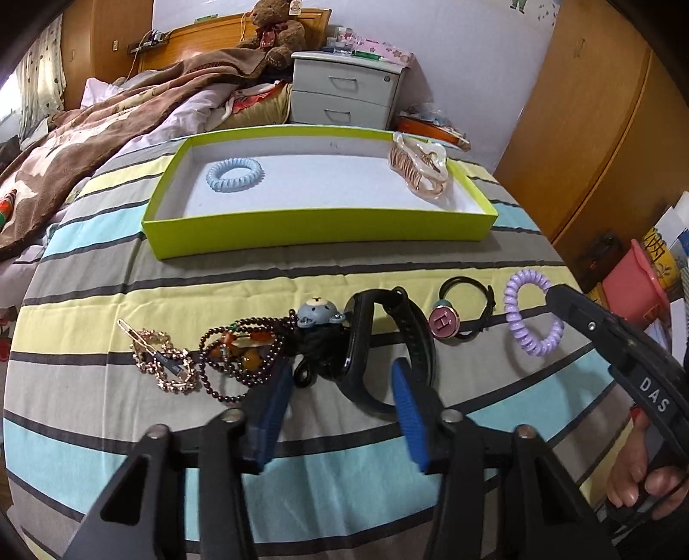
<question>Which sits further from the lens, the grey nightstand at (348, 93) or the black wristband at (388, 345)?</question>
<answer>The grey nightstand.</answer>
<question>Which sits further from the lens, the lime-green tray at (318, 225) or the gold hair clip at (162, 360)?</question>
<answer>The lime-green tray.</answer>
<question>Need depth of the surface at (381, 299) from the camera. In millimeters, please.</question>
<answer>133 millimeters.</answer>
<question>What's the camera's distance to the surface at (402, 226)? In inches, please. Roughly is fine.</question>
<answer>7 inches.</answer>
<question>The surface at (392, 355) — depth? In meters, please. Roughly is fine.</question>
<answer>0.14 meters.</answer>
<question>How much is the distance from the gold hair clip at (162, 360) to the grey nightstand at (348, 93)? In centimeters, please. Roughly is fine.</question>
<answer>100 centimeters.</answer>
